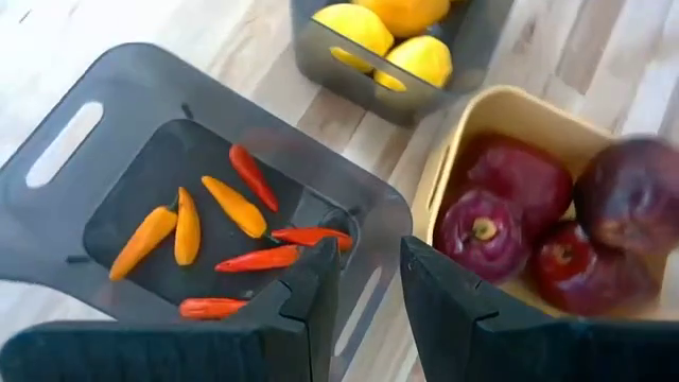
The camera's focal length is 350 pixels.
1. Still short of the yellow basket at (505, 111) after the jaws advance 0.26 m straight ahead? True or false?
false
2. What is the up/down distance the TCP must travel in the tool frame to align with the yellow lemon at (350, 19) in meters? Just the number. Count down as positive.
-0.089
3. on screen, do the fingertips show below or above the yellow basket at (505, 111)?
below
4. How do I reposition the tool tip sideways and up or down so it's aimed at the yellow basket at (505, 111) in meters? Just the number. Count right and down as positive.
[0.106, -0.027]
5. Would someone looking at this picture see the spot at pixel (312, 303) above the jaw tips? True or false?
false
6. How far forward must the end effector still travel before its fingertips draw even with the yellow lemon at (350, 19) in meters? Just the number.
0.178
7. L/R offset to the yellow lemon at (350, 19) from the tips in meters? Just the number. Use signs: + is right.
-0.004
